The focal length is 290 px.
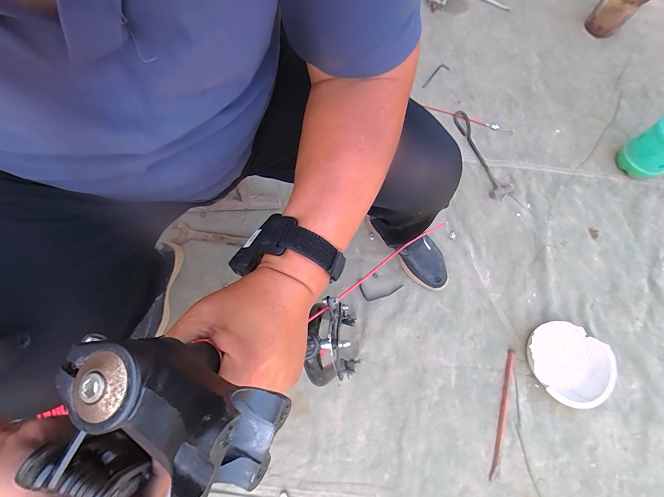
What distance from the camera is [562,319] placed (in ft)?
2.23

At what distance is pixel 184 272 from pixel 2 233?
41.4 centimetres

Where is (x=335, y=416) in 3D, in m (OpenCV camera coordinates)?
(0.008, 0.373, 0.643)

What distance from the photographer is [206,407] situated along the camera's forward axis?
4.39 inches

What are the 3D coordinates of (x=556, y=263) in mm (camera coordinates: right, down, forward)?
(576, 40, 742)

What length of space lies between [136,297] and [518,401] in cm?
79.1

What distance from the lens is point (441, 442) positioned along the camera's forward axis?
0.64m

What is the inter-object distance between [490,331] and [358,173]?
2.116 ft

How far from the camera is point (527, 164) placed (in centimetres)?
82.5

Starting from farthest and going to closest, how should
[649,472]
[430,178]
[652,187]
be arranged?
[652,187] → [649,472] → [430,178]

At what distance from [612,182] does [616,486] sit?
0.72m

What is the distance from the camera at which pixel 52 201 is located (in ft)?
1.13

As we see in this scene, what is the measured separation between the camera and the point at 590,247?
760mm

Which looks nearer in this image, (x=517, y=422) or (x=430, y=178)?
(x=430, y=178)

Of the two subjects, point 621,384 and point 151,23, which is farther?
point 621,384

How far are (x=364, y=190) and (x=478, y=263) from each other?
0.63 m

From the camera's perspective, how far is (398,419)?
65.6cm

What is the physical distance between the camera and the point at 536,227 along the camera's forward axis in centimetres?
78.2

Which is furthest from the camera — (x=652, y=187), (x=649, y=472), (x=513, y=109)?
(x=513, y=109)

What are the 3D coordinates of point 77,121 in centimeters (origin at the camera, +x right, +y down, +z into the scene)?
(-16.0, -8.0, 18.2)

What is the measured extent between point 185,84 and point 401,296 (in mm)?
651

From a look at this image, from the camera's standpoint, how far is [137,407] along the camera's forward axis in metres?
0.12

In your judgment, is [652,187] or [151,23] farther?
[652,187]
